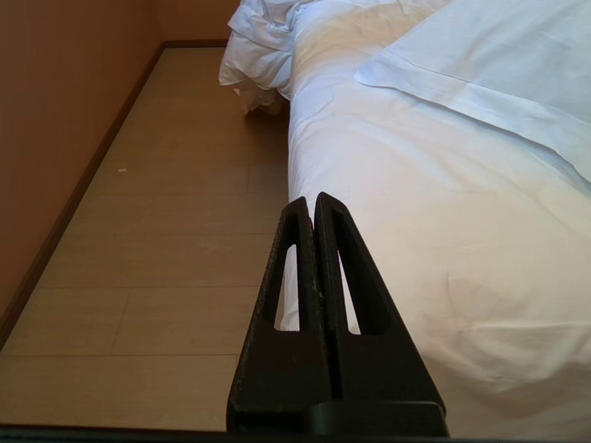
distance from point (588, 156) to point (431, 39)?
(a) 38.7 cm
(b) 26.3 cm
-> b
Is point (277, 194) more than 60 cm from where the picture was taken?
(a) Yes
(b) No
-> a
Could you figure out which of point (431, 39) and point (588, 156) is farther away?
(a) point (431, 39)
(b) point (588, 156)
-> a
